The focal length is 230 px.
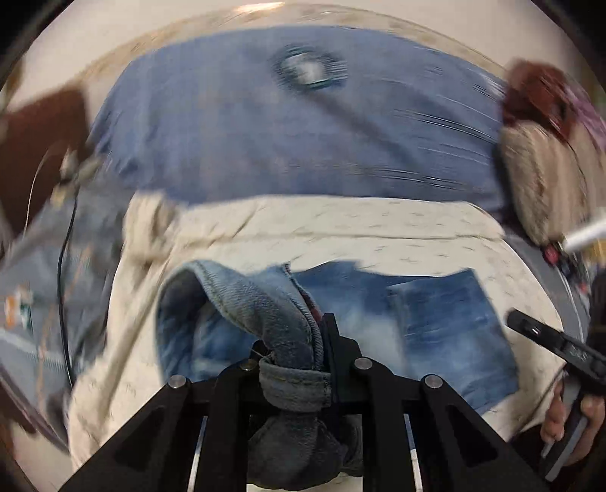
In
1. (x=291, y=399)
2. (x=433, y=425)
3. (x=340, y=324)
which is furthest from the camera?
(x=340, y=324)

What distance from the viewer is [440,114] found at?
40.6 centimetres

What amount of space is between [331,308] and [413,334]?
10.3 centimetres

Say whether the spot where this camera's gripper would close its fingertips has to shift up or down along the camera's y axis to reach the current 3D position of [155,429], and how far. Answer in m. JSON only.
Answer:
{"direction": "down", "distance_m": 0.018}

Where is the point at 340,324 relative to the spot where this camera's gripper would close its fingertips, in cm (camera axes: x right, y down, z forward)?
(4.3, 3.5, 11.8)

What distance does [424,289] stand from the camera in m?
0.267

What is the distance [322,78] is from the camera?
1.234ft

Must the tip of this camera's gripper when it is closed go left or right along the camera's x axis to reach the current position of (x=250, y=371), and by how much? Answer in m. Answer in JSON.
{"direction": "left", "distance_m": 0.019}

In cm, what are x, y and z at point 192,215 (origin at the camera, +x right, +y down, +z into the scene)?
(-22.0, -9.1, 42.5)

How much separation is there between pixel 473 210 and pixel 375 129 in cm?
30.4

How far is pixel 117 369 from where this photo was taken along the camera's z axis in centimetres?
20.0

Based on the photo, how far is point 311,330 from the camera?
0.313 ft

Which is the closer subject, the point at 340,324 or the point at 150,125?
the point at 340,324

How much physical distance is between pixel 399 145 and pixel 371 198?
141mm

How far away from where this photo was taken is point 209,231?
39.5 centimetres

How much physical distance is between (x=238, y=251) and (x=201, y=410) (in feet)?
1.085

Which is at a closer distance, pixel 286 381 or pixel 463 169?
pixel 286 381

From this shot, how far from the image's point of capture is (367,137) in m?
0.431

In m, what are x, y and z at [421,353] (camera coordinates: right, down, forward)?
(0.137, 0.107, 0.226)

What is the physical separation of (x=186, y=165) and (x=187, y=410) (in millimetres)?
489

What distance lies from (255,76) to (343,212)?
1.143 ft

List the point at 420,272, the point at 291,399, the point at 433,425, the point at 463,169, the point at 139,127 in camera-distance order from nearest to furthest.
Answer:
the point at 433,425, the point at 291,399, the point at 420,272, the point at 139,127, the point at 463,169

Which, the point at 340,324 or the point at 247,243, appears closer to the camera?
the point at 340,324

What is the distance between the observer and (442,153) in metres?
0.443

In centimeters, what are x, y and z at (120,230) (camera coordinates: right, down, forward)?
(-33.1, -5.5, 32.8)

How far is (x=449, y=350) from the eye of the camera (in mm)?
223

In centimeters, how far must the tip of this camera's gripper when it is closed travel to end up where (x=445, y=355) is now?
20.4
